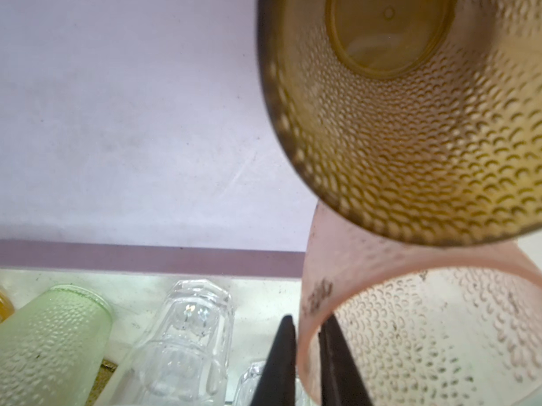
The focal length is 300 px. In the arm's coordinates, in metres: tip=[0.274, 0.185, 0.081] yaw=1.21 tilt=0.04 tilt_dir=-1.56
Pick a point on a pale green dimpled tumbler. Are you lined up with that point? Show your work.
Pale green dimpled tumbler: pixel (20, 381)
Where the gripper would land: (309, 331)
Offset right in the picture ≈ -0.146 m
Offset up in the picture ≈ -0.071 m
Picture right, in the arm's axes = (cos(yaw), sin(yaw)) = (cos(1.21), sin(1.21)) = (0.353, 0.936)
Picture up, in the arm's axes = (-sin(yaw), cos(yaw)) = (-0.936, 0.353)
Move = offset right × picture right + offset up × picture up = -0.146 × (0.353, 0.936) + (-0.071) × (-0.936, 0.353) = (0.015, -0.162) m
Target = tip + move = (0.274, 0.185) + (0.015, -0.162) = (0.289, 0.023) m
Length of the move = √(0.015² + (-0.162)²) = 0.163 m
Lined up (within 0.02 m)? 0.163 ≥ 0.02, so no
